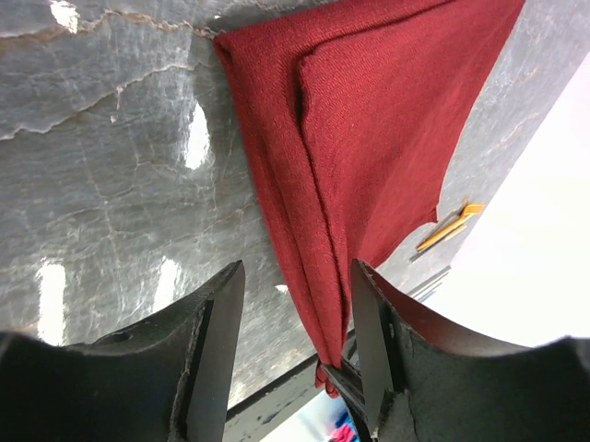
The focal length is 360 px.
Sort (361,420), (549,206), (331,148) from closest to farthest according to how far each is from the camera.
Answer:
(331,148), (361,420), (549,206)

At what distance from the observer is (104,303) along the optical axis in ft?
0.50

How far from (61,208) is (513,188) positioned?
2.539 feet

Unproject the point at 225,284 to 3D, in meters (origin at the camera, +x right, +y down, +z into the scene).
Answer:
(-0.024, 0.020, 0.114)

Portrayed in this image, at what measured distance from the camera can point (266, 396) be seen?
0.38 metres

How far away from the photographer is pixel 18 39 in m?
0.09

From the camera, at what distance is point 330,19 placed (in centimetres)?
14.1

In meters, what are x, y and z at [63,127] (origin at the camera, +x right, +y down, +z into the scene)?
(-0.069, -0.028, 0.105)

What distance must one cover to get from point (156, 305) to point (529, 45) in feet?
1.36

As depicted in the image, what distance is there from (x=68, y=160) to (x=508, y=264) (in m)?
0.81

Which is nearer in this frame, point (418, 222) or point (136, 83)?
point (136, 83)

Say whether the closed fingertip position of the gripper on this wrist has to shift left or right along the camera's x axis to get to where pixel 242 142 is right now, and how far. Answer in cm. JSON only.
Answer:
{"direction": "left", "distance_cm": 2.3}

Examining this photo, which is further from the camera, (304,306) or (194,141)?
(304,306)

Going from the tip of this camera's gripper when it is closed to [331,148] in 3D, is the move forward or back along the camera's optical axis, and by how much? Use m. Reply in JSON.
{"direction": "forward", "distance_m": 0.037}

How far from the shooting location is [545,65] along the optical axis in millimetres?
443

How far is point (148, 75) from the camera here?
0.11 metres

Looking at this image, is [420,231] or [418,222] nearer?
[418,222]

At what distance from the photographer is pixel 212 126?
0.14 meters

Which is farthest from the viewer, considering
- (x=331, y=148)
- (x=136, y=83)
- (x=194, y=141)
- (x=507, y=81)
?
(x=507, y=81)

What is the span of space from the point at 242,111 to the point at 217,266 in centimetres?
8.9

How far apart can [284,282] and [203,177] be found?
13.0 cm

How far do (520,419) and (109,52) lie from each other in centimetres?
12.4

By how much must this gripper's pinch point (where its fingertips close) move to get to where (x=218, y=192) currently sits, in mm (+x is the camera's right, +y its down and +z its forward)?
(-36, -32, 16)

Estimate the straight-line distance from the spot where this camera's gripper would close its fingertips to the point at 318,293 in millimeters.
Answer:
58

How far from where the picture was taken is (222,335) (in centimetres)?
11.0

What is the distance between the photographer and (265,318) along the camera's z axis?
27.4 cm

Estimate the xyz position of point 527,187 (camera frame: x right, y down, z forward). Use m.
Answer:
(0.439, -0.068, 0.691)
